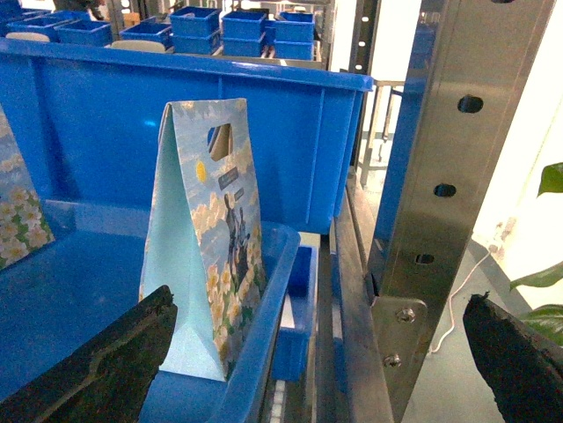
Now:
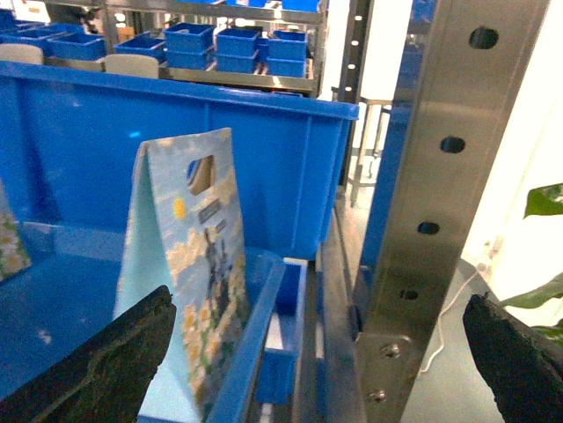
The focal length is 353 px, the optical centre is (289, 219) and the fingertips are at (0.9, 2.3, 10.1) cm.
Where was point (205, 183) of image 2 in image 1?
[223, 150]
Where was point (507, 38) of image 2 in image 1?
out of view
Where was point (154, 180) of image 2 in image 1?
[178, 141]
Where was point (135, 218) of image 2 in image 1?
[160, 178]
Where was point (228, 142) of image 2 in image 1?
[244, 112]
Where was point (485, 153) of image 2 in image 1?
[501, 116]
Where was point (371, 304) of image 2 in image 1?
[387, 269]
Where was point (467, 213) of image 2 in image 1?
[484, 174]
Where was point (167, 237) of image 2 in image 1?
[191, 197]
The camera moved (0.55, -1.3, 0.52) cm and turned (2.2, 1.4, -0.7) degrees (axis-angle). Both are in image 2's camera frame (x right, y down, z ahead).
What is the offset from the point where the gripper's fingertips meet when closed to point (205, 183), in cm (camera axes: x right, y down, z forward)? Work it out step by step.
Match in image 1: (223, 150)
Lens distortion: small
With the camera's turn undone = (223, 150) rotated by (-2.2, -1.4, 0.7) degrees = (215, 163)
Shift in y = 163 - 183 = -20 px
Pixels from centre = 163 - 219 = -56 px
Depth = (focal length × move down - pixels from centre × move ahead) / shift = (353 × (-1.3) - (-56) × 0.52) / (-20) = (-458.9 - (-29.12)) / (-20) = -429.78 / (-20) = 21.5 cm
Right of the camera = (x - centre x) × depth / focal length = (205 - 289) × 21.5 / 353 = -5.1 cm
Down from the camera = (y - centre y) × depth / focal length = (183 - 219) × 21.5 / 353 = -2.2 cm
From the fingertips = (right, down, depth) - fingertips = (-5.1, -2.2, 21.5) - (0.9, 2.3, 10.1) = (-6.0, -4.5, 11.4) cm
If I closed now, would that point be between the fingertips? no
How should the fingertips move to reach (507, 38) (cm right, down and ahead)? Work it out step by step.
Match in image 1: out of view, so can't triangulate
Depth by eye ≈ 15.7 cm
Right of the camera = (x - centre x) × depth / focal length = (507 - 289) × 15.7 / 353 = 9.7 cm
Down from the camera = (y - centre y) × depth / focal length = (38 - 219) × 15.7 / 353 = -8.1 cm
From the fingertips = (right, down, depth) - fingertips = (9.7, -8.1, 15.7) - (0.9, 2.3, 10.1) = (8.8, -10.4, 5.6) cm
If I closed now, would that point be between the fingertips? no
